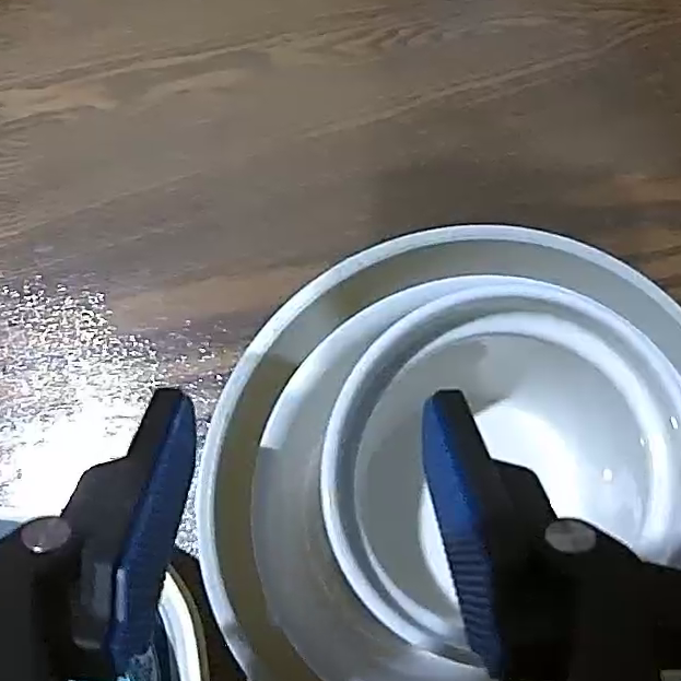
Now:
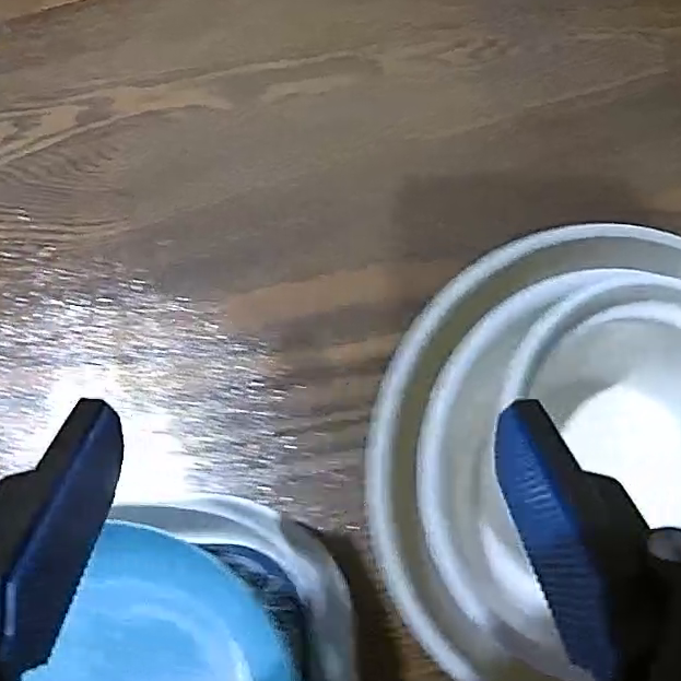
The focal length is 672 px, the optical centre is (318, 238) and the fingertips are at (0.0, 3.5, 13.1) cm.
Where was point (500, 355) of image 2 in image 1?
[349, 374]
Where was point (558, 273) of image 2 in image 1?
[425, 280]
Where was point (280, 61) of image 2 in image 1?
[174, 57]
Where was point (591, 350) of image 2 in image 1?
[462, 367]
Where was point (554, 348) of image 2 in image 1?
[404, 364]
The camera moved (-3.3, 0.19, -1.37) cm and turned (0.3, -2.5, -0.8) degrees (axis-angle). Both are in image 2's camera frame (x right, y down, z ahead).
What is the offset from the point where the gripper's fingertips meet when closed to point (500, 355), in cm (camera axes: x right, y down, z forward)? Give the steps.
Match in image 1: (349, 374)
Lens distortion: small
Without the rotation = (349, 374) rotated by (-0.3, 2.5, 0.8) degrees = (377, 379)
Shift in x = 377 − 500 = -123 px
Pixels from centre = 377 − 318 = 59 px
Depth = (focal length × move right − pixels from centre × move ahead) ÷ shift = (672 × (-3.3) − 59 × (-1.37)) ÷ (-123) = (-2217.6 − (-80.83)) ÷ (-123) = -2136.77 ÷ (-123) = 17.4 cm
Right of the camera ≈ 4.9 cm
Down from the camera ≈ 3.1 cm
From the fingertips = (right, down, depth) − fingertips = (4.9, 3.1, 17.4) − (0.0, 3.5, 13.1) = (4.9, -0.4, 4.3) cm
Between the fingers? no
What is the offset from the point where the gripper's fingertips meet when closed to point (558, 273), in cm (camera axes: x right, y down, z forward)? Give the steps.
Match in image 1: (425, 280)
Lens distortion: too large to triangulate
Estimated depth ≈ 18.2 cm
Right of the camera ≈ 6.8 cm
Down from the camera ≈ 1.0 cm
From the fingertips = (right, down, depth) − fingertips = (6.8, 1.0, 18.2) − (0.0, 3.5, 13.1) = (6.8, -2.5, 5.1) cm
Between the fingers? no
